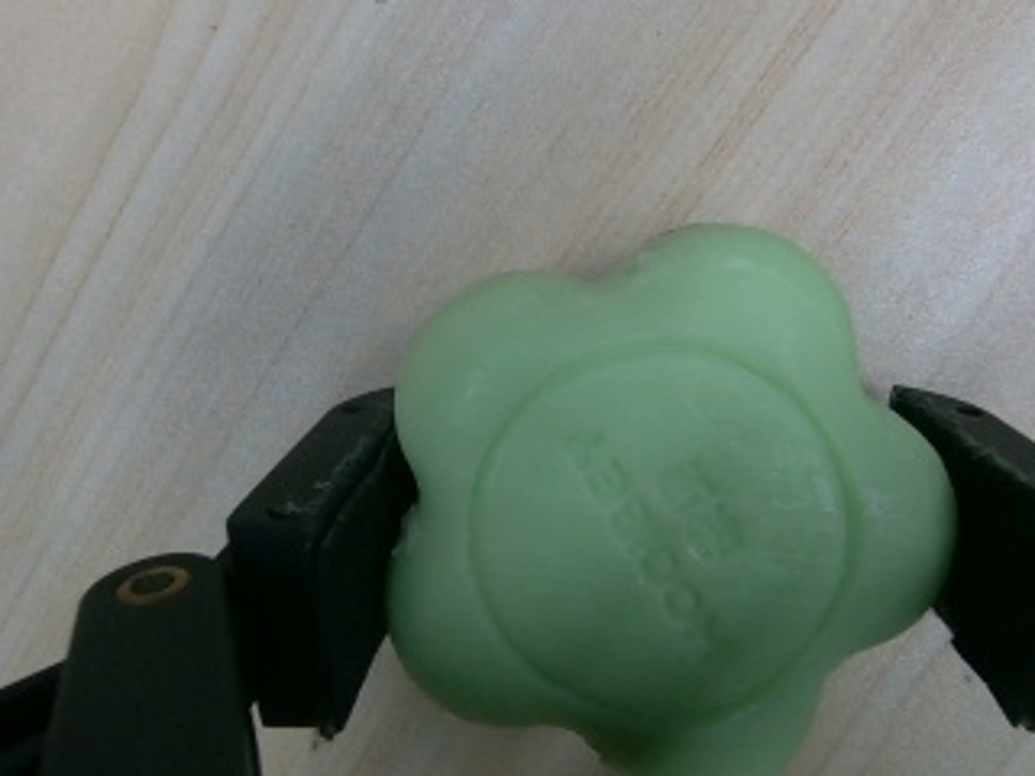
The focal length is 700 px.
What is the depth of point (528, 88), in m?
0.10
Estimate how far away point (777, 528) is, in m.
0.06
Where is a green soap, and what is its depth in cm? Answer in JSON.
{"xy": [680, 525], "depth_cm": 6.3}
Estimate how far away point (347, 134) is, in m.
0.10
